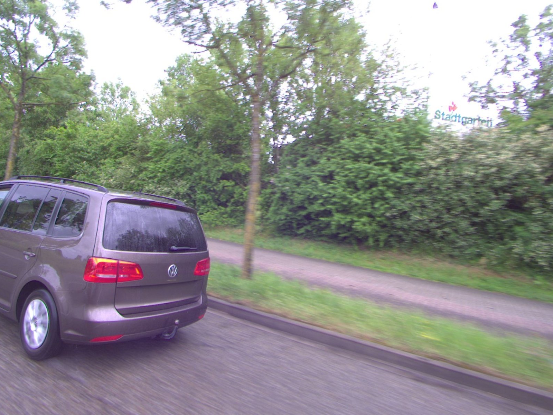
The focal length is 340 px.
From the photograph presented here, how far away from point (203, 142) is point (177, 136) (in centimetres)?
182

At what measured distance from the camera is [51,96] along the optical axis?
1289cm

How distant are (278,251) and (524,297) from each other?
7.17 metres

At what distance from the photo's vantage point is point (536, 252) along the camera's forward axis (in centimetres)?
998

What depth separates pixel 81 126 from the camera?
22.8m

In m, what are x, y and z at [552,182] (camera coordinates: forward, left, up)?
(10.96, -8.57, 0.73)

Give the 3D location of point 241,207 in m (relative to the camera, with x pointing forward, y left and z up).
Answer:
(15.60, 1.63, 0.01)

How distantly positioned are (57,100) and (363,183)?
12.7 metres

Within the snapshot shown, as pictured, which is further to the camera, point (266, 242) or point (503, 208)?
point (266, 242)

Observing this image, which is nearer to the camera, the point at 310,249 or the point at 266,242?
the point at 310,249

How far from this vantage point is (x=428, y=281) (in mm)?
9868

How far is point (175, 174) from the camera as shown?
1743 centimetres

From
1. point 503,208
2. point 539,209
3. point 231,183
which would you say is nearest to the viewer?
point 539,209

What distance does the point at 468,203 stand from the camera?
425 inches

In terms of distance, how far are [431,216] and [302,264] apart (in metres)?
4.61

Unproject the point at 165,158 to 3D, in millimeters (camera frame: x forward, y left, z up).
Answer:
(18125, 5959, 2525)

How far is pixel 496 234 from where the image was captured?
11181 mm

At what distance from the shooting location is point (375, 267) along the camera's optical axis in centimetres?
1086

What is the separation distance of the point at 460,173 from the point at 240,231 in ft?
29.2

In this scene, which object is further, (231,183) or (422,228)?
(231,183)

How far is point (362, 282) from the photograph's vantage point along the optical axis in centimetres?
835

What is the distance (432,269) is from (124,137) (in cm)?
1786

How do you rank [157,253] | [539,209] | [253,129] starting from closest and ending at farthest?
[157,253] → [253,129] → [539,209]
